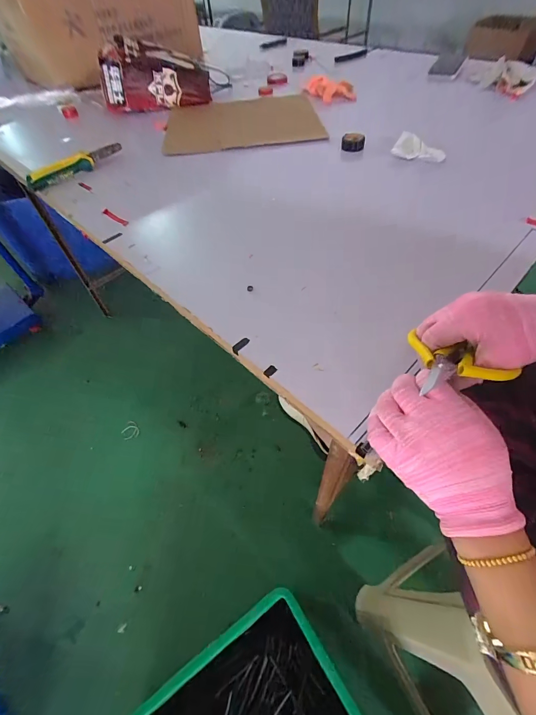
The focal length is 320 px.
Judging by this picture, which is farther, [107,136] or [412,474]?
[107,136]

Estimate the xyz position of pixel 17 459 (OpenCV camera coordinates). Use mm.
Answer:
(-789, 322, 1003)

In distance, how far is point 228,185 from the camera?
0.70 m

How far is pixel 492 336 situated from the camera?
0.27 metres

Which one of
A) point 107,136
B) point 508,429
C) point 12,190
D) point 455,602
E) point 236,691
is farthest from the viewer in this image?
point 12,190

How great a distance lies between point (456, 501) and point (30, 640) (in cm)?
104.5

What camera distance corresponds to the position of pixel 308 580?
2.744 ft

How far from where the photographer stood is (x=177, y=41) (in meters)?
1.22

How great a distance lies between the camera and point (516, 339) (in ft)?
0.88

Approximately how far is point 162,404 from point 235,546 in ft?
1.78

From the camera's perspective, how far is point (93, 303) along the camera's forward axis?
1.40 m

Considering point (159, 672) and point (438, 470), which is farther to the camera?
point (159, 672)

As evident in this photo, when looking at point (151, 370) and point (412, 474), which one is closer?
point (412, 474)

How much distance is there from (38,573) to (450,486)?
1.11m

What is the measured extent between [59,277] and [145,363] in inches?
23.94

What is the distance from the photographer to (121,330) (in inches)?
51.58

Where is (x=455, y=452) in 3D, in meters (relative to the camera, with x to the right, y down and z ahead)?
(0.144, 0.073, 0.245)

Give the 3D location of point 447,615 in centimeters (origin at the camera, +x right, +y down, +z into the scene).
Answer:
(25.4, 36.6, 45.2)

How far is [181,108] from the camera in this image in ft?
2.91

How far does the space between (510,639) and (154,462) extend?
1.05m

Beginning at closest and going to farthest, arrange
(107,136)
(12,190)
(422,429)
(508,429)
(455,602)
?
1. (422,429)
2. (508,429)
3. (455,602)
4. (107,136)
5. (12,190)

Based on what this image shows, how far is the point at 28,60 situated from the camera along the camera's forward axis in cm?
102.6

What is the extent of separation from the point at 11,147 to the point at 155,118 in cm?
44.2
